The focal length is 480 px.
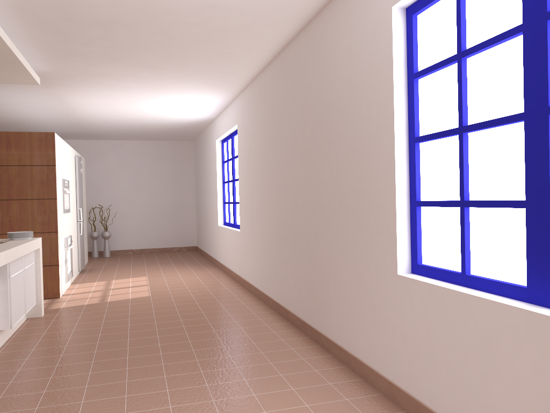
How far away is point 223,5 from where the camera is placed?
11.0 feet

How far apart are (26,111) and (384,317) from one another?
6.33m

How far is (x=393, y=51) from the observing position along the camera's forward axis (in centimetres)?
255

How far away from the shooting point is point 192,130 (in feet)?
30.5

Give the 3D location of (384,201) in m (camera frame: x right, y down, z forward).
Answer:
(0.62, -0.03, 2.68)

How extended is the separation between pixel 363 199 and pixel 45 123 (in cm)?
686

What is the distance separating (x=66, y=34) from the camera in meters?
3.84

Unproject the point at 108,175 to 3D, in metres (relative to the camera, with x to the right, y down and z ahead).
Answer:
(-3.62, -0.67, 10.37)

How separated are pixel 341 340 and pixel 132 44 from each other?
2.99m

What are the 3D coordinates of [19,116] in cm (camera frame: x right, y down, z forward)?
(-395, -138, 736)

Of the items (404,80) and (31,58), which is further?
(31,58)

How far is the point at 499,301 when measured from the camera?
6.12 ft

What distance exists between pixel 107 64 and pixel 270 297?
287cm

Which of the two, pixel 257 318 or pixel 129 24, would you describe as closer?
pixel 129 24

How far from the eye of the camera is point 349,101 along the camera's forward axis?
3070mm

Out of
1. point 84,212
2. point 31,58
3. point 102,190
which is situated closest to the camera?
point 31,58

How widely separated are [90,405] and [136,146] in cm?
846

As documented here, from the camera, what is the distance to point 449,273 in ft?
7.48

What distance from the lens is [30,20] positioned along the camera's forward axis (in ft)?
11.6

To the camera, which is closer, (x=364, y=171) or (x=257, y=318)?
(x=364, y=171)

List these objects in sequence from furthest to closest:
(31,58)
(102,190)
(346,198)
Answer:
(102,190), (31,58), (346,198)

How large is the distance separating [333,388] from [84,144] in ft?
29.4

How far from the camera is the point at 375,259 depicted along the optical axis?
280 cm
